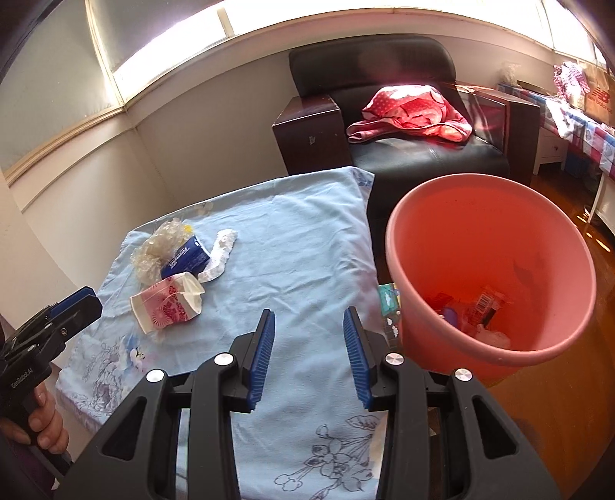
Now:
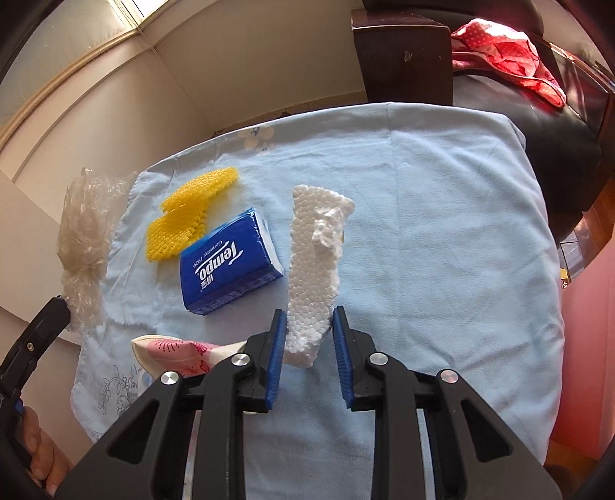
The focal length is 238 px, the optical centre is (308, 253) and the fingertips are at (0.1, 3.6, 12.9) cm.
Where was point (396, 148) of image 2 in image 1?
[274, 204]
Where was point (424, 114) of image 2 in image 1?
[293, 181]
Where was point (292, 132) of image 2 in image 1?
[222, 204]
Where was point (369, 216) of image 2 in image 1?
[250, 238]
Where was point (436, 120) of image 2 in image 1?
[300, 183]
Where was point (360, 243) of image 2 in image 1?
[244, 251]
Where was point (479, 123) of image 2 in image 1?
[327, 177]
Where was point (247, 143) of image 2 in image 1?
[199, 212]
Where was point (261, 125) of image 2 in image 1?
[207, 201]
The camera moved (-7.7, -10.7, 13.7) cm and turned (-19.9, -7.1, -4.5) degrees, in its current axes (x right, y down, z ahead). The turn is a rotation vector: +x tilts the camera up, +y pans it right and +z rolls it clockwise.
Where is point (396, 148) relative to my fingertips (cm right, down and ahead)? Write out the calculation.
In image 1: (274, 204)
Lens distortion: too large to triangulate
Estimated depth ≈ 18.2 cm
Right of the camera ≈ 7.7 cm
Down from the camera ≈ -9.2 cm
From the fingertips = (right, down, depth) − fingertips = (7.7, -9.2, 18.2) − (0.1, 3.6, 12.9) = (7.6, -12.8, 5.3) cm
Would closing now pinch that exact spot? no
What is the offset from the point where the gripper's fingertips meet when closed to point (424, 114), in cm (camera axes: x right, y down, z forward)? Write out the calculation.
In image 1: (293, 181)
Lens distortion: too large to triangulate
Estimated depth ≈ 17.9 cm
Right of the camera ≈ 11.2 cm
Down from the camera ≈ -13.4 cm
From the fingertips = (right, down, depth) − fingertips = (11.2, -13.4, 17.9) − (0.1, 3.6, 12.9) = (11.1, -17.0, 5.0) cm
Would closing now pinch that exact spot? no
